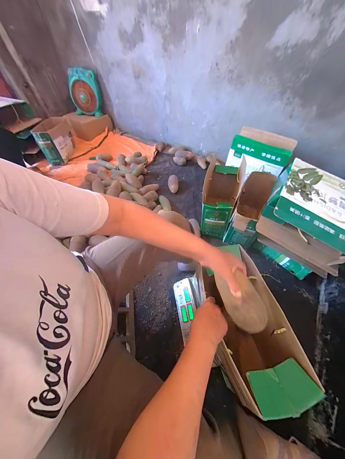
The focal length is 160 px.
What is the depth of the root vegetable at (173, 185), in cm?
121.1
